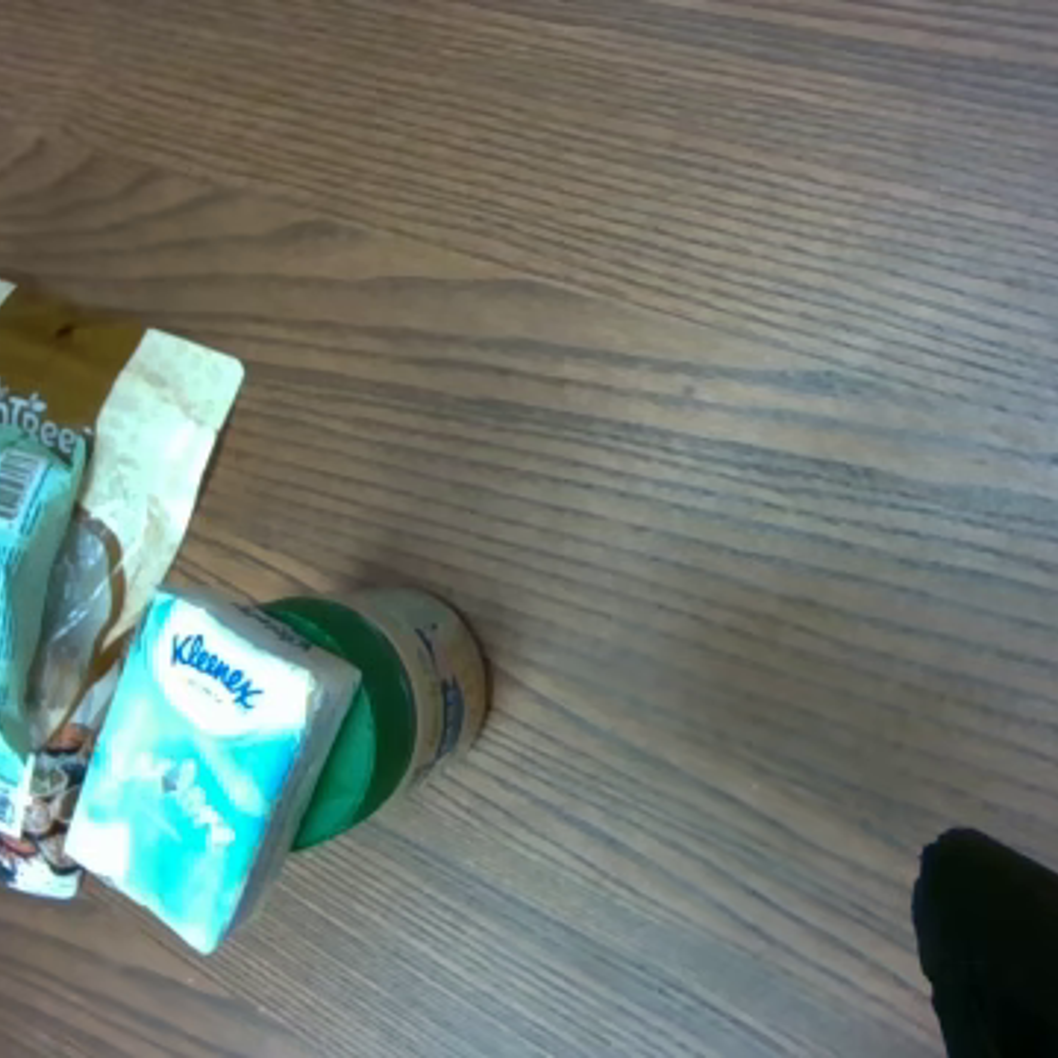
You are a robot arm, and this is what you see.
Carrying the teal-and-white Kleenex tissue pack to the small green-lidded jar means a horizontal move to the right in the frame.
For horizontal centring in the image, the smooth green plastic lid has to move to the right.
